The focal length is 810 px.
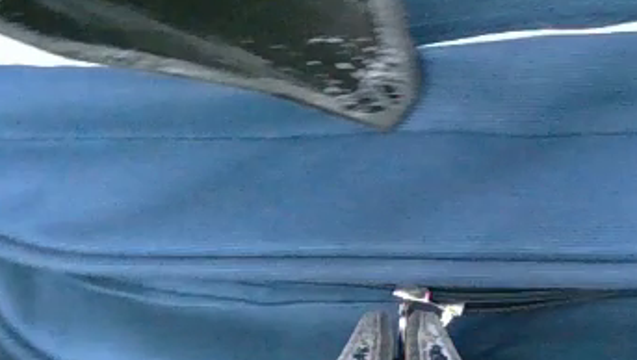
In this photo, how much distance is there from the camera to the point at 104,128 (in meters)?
0.18

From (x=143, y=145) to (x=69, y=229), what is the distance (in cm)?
2.3

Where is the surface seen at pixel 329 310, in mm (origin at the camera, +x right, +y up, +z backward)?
(3, -26, -159)

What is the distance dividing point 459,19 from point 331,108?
0.129ft

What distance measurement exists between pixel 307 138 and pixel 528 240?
0.166ft

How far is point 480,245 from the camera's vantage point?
14.5 centimetres

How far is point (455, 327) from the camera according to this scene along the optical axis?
0.15 m

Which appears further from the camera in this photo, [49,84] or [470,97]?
[49,84]

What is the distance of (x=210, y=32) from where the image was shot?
0.14 meters

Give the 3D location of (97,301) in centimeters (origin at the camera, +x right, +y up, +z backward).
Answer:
(-4.8, -2.7, -18.5)

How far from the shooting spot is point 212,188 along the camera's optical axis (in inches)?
6.55

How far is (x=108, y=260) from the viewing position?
0.552 ft

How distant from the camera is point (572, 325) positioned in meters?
0.15

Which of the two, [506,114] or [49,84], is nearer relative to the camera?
[506,114]

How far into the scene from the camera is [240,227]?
161 millimetres

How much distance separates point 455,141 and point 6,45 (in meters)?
0.10

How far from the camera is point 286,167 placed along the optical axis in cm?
16.5

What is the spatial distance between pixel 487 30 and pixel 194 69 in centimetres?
6.6

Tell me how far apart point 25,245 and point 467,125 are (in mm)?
96

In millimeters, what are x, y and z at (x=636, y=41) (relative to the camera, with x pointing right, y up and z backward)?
(61, 27, -149)
